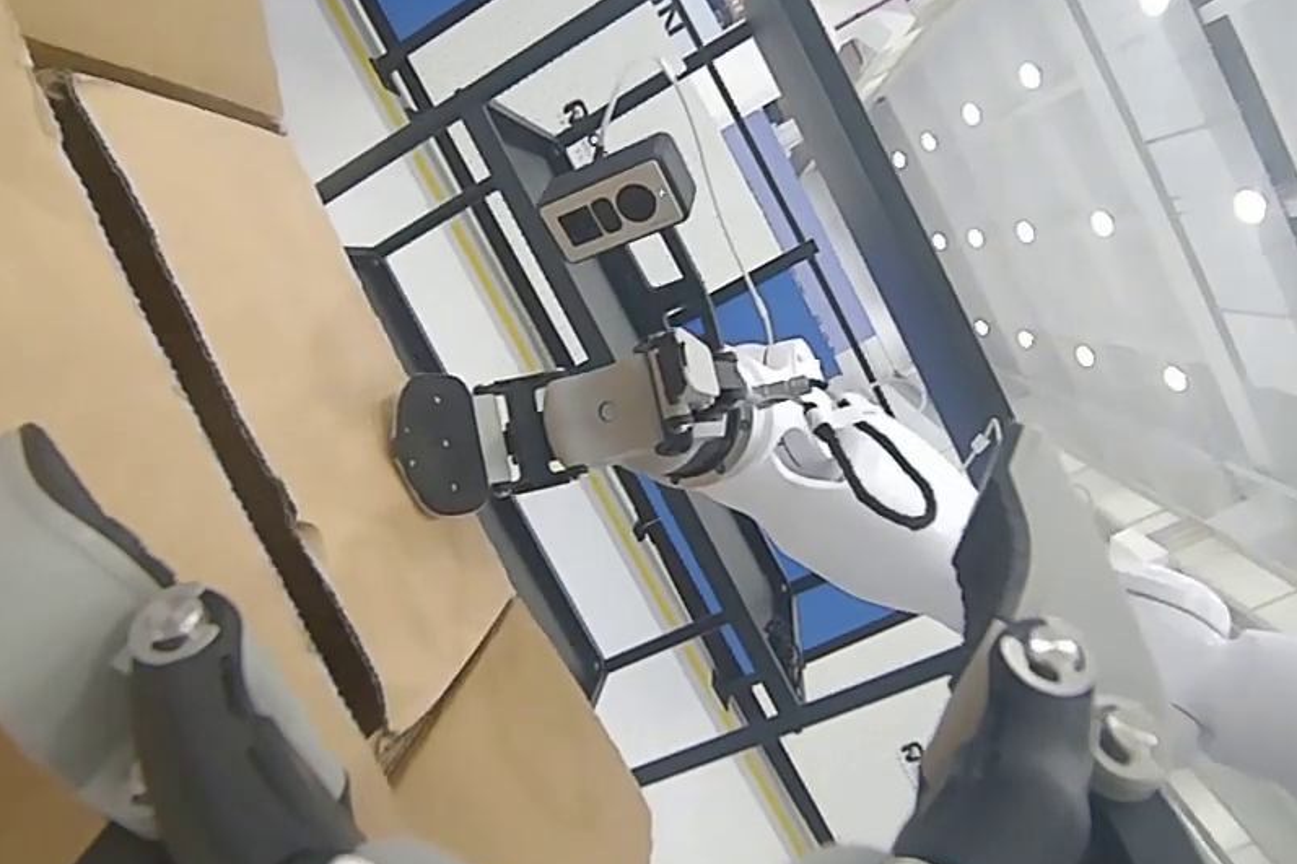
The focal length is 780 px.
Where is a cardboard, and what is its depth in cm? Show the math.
Pixel: (279, 305)
Edges: (175, 103), (458, 673)
Size in the image = √((458 - 175)² + (673 - 103)²) = 636 px
Actual size ≈ 22.3 cm
Distance = focal length · actual size / size in the image = 780 · 22.3 / 636 = 27.3 cm
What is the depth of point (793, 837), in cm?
317.8
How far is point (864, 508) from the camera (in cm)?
41.7
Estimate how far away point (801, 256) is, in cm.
285.6
